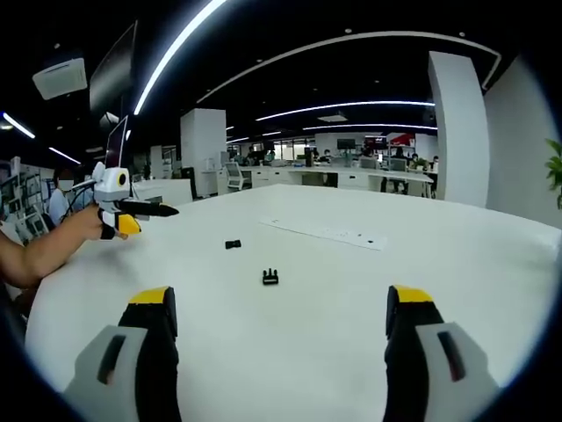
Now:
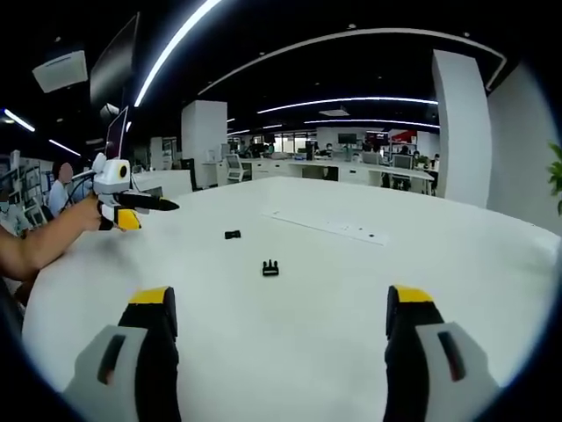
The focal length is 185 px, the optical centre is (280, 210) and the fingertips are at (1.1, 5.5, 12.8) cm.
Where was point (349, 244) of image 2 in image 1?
[347, 251]
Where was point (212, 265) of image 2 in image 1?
[213, 274]
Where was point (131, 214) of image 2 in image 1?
[131, 219]
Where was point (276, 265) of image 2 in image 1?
[276, 274]
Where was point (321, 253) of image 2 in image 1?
[320, 261]
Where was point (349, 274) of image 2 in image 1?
[348, 281]
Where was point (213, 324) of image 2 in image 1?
[213, 331]
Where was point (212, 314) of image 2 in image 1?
[211, 321]
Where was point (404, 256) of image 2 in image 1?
[402, 260]
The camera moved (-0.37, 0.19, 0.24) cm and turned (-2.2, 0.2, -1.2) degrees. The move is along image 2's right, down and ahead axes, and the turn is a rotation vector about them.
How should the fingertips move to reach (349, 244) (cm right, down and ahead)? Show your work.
Match in image 1: (347, 251)
Lens distortion: small
Corrected for the turn = (347, 251) rotated by (2.2, -0.2, 1.2) degrees = (345, 245)
Disparity in x = 345 − 349 = -4 px, too small to triangulate
Depth ≈ 28.8 cm
Right of the camera ≈ 11.4 cm
Down from the camera ≈ 5.6 cm
From the fingertips = (right, down, depth) − fingertips = (11.4, 5.6, 28.8) − (1.1, 5.5, 12.8) = (10.3, 0.1, 16.0) cm
Between the fingers? no
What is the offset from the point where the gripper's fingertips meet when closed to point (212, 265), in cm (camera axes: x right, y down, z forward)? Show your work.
Match in image 1: (213, 274)
Lens distortion: small
Corrected for the turn = (213, 274) rotated by (2.2, -0.2, 1.2) degrees = (212, 265)
Disparity in x = 212 − 212 = 0 px, too small to triangulate
Depth ≈ 23.9 cm
Right of the camera ≈ -9.4 cm
Down from the camera ≈ 7.7 cm
From the fingertips = (right, down, depth) − fingertips = (-9.4, 7.7, 23.9) − (1.1, 5.5, 12.8) = (-10.5, 2.2, 11.1) cm
Between the fingers? no
